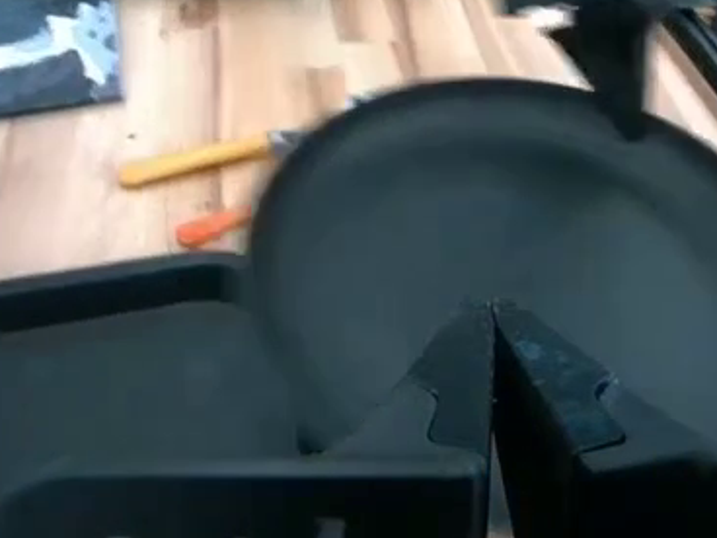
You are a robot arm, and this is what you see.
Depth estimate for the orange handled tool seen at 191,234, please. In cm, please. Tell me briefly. Roughly 37.5 cm from the viewpoint.
